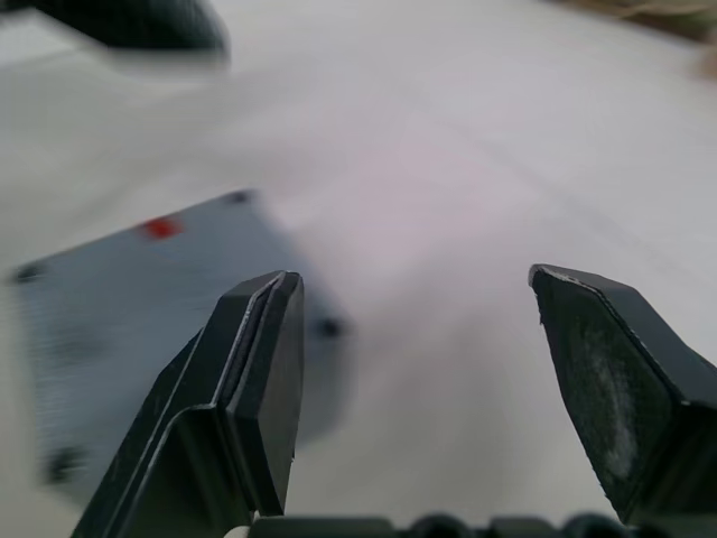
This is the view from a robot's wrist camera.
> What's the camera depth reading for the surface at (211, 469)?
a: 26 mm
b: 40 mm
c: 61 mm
c
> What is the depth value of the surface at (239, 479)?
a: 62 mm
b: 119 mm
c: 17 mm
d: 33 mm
a
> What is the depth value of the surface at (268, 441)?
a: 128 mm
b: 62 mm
b
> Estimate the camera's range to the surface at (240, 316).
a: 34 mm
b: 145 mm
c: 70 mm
c
